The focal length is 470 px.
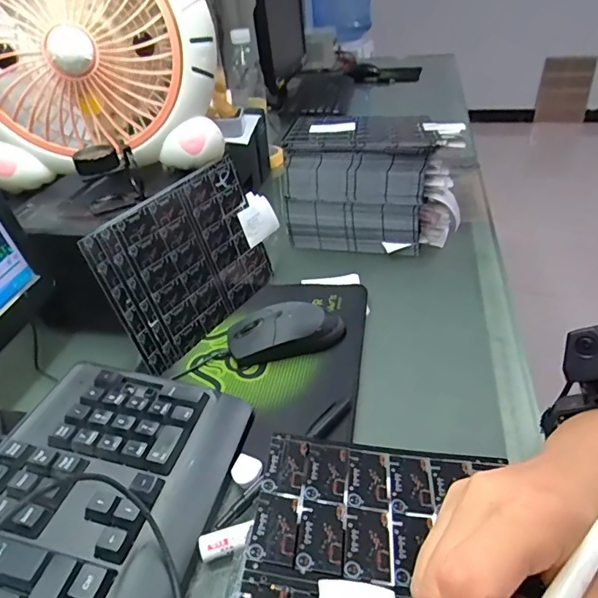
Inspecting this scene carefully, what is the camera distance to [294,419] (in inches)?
15.17

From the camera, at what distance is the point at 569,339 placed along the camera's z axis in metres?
0.278

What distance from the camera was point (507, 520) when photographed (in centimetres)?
17.8

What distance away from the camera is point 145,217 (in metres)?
0.421

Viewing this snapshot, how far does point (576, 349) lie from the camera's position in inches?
10.86

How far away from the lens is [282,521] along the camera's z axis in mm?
248

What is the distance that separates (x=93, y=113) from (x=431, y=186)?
0.390m

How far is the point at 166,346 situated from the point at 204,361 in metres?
0.039

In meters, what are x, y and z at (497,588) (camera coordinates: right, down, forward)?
(0.069, 0.101, 0.165)

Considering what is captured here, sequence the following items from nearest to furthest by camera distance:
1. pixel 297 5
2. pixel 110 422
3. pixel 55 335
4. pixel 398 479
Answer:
1. pixel 398 479
2. pixel 110 422
3. pixel 55 335
4. pixel 297 5

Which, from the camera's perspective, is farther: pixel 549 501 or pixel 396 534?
pixel 396 534

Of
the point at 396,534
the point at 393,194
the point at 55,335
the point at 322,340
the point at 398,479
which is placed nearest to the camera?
the point at 396,534

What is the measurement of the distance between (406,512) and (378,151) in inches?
16.14

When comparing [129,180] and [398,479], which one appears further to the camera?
[129,180]

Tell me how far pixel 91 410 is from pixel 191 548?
0.131 metres

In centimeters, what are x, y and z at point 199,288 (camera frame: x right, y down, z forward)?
(-10.0, -1.1, 47.9)

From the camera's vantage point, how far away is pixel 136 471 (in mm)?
323

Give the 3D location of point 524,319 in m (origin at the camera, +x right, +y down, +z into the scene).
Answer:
(0.900, 0.080, 1.885)

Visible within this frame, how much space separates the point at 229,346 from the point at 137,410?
0.115m

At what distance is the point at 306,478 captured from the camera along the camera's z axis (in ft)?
0.889

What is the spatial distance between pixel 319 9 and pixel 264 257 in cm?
184.8

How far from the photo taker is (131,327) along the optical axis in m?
0.418

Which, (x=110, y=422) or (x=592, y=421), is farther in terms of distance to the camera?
(x=110, y=422)
